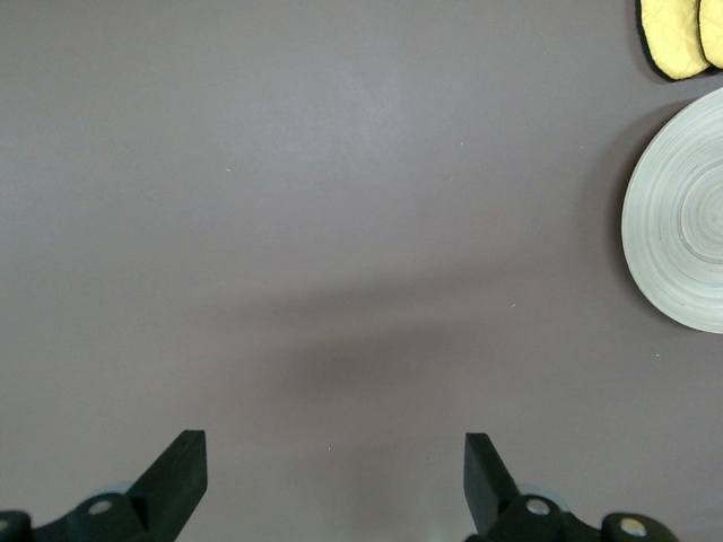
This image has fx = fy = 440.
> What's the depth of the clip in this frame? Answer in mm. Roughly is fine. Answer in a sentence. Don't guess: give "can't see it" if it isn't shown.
can't see it
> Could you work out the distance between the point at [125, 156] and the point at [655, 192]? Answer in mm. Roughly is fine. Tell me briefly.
Around 631 mm, point to point.
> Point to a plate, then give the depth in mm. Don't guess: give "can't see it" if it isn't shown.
[684, 225], 530 mm
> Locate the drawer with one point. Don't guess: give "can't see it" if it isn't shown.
can't see it
